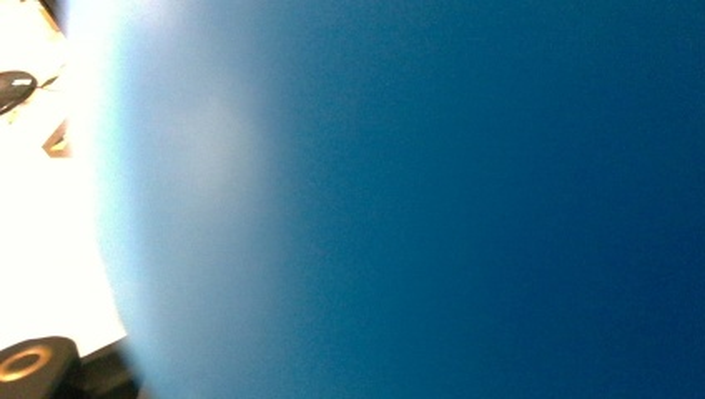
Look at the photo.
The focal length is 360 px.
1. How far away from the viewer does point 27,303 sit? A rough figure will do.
27 centimeters
